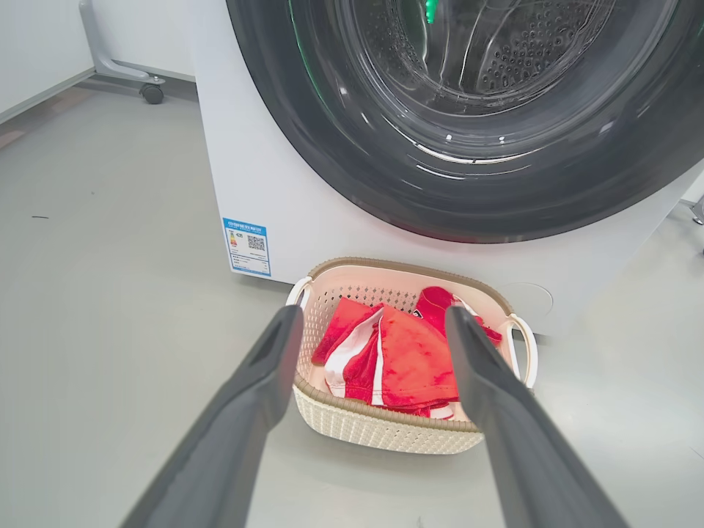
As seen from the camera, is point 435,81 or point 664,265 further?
point 664,265

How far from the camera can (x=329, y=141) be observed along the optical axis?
0.336m

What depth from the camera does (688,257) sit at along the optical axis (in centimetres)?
70.8

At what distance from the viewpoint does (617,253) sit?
1.261 ft

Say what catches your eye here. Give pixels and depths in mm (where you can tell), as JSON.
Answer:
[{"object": "white washing machine", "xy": [256, 182]}, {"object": "blue sticker", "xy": [248, 247]}, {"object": "washing machine door", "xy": [352, 169], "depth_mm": 354}, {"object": "basket", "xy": [365, 429]}]

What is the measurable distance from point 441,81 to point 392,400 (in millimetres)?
317

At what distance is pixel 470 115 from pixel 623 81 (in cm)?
12.9

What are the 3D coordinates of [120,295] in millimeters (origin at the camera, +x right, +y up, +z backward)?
(-314, -43, -507)

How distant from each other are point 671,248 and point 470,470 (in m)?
0.693

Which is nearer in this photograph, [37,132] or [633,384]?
[633,384]

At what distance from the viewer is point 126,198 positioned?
62.9cm

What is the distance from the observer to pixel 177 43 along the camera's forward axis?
831mm

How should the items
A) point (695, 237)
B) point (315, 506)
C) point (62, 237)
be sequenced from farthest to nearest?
point (695, 237), point (62, 237), point (315, 506)

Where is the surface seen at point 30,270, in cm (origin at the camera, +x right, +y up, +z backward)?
(-43.9, -0.8, -50.6)

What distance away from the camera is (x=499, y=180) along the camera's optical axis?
1.090 feet

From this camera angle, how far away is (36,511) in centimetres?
34.5

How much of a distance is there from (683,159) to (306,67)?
32.9 centimetres

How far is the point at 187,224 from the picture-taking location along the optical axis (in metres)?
0.612
